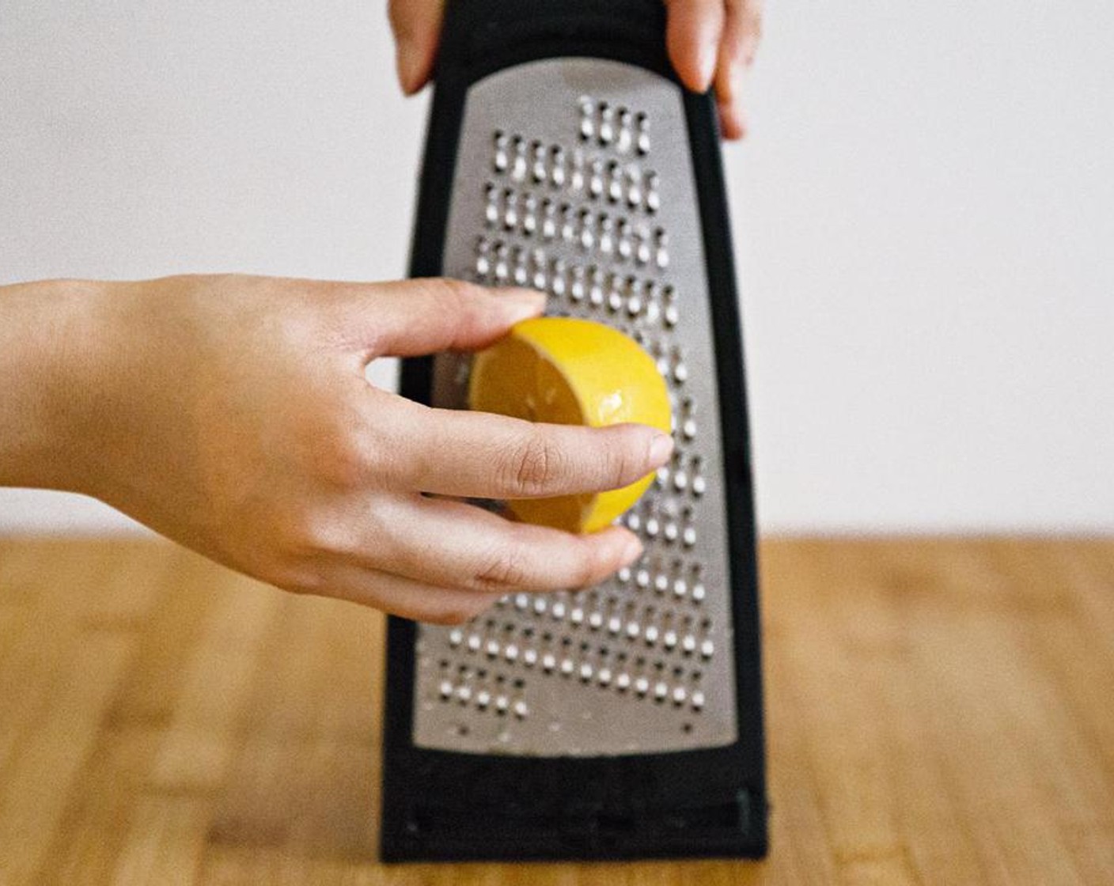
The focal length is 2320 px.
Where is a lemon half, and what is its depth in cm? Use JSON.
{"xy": [570, 397], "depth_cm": 59.0}
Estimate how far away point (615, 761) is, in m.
0.672
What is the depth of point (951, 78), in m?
0.829
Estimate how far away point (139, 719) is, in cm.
74.9
